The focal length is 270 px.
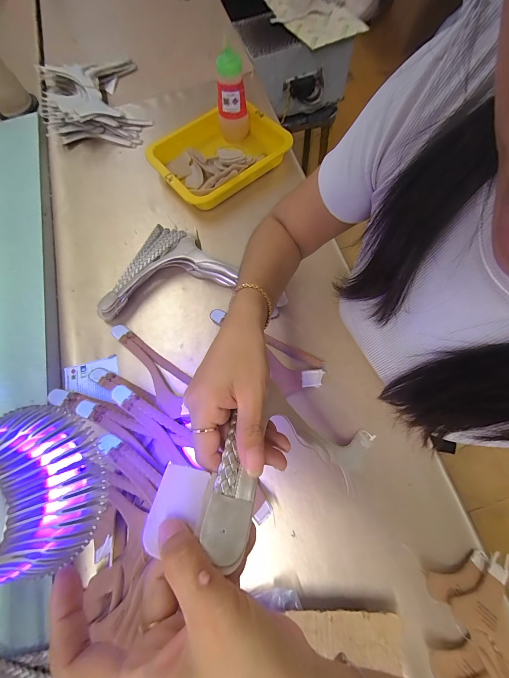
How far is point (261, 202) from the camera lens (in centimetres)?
55.9

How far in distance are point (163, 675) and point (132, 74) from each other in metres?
1.051

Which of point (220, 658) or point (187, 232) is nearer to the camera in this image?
point (220, 658)

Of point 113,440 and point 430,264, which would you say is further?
point 113,440

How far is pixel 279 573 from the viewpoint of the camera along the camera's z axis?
13.88 inches

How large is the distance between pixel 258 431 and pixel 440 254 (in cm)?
18.5

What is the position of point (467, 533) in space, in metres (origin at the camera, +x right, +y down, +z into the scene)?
(0.286, 0.261, 0.358)

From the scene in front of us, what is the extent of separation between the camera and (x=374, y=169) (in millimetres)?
228

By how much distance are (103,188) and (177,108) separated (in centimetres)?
29.3

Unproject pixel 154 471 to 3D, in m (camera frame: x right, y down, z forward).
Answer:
(-0.138, 0.183, 0.368)

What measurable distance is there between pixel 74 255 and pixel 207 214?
26.3 centimetres

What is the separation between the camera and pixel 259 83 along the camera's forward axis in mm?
715

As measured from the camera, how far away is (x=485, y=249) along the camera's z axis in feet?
0.569

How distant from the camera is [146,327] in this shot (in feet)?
1.508

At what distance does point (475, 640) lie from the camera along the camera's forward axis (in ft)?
1.007

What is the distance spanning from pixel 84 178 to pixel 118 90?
0.329 meters

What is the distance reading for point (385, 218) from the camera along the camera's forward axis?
0.756 feet

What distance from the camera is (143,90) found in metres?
0.751

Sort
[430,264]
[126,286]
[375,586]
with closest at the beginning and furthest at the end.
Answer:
[430,264], [375,586], [126,286]

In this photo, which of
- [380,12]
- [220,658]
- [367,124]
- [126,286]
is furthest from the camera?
[380,12]

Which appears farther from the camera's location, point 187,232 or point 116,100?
point 116,100

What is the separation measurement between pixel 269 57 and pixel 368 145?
2.489 ft

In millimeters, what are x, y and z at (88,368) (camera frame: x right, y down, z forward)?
(-273, 49, 440)
